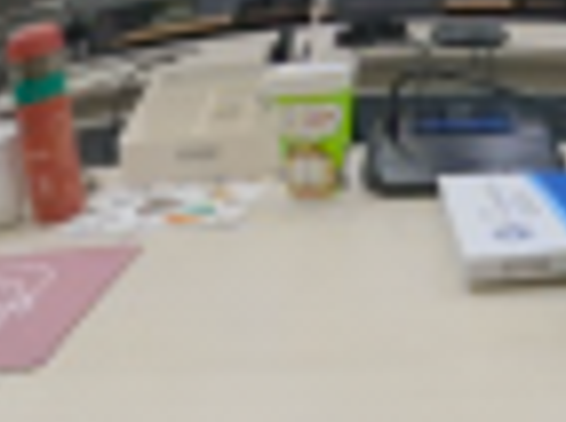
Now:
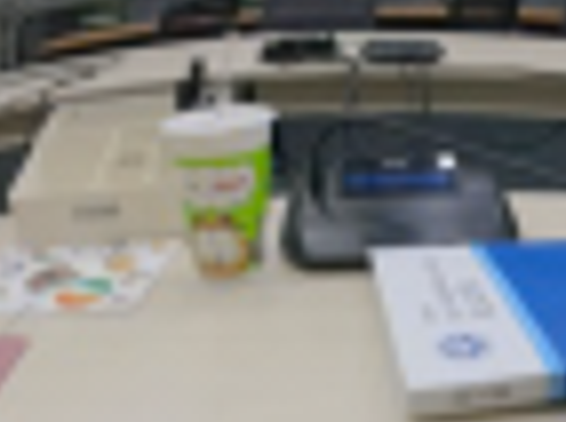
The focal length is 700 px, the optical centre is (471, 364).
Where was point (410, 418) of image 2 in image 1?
[467, 286]
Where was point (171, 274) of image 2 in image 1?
[266, 200]
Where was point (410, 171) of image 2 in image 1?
[474, 116]
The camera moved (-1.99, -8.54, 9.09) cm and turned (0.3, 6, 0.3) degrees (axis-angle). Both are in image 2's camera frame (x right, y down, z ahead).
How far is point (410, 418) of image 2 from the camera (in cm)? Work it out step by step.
Match in image 1: (467, 286)
Lens distortion: small
With the camera's turn undone = (467, 286) rotated by (-0.3, -6, -0.3) degrees = (393, 289)
Parallax in y = 289 - 418 = -129 px
Pixels from centre = 289 - 364 = -75 px
Depth = (focal length * move down - pixels from centre * move ahead) / parallax = (700 * (-8.54) - (-75) * 9.09) / (-129) = (-5978 - (-681.75)) / (-129) = -5296.25 / (-129) = 41.1 cm
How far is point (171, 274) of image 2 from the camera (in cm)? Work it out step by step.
Match in image 1: (266, 200)
Lens distortion: too large to triangulate
Depth by eye ≈ 56.9 cm
